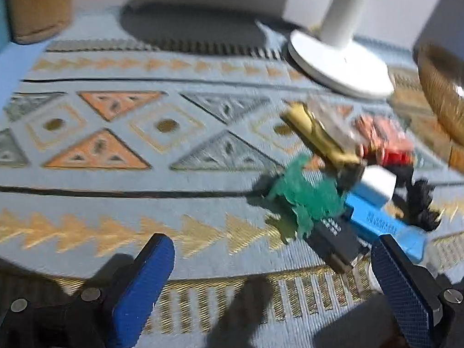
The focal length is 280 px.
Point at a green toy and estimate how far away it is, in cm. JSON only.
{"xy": [312, 203], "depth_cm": 17.3}
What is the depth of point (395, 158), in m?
0.203
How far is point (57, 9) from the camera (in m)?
0.239
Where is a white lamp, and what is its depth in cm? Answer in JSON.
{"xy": [342, 64], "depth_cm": 33.6}
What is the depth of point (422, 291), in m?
0.072
